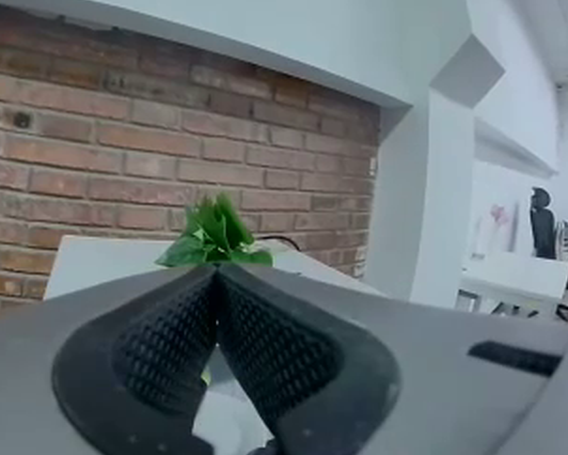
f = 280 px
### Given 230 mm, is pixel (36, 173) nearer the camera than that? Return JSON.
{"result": false}

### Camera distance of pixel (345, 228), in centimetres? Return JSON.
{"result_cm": 98.1}

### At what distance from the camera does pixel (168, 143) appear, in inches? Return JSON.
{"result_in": 22.5}

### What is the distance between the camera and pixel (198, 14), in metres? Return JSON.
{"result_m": 0.413}

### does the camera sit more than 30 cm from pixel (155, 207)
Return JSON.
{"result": true}

